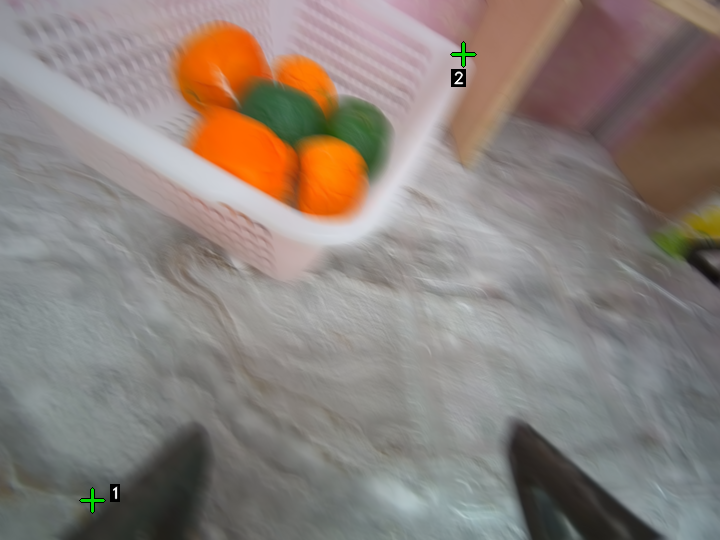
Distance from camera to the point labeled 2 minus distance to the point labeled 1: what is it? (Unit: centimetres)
19.5 cm
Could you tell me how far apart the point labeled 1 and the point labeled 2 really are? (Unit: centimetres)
44.6 cm
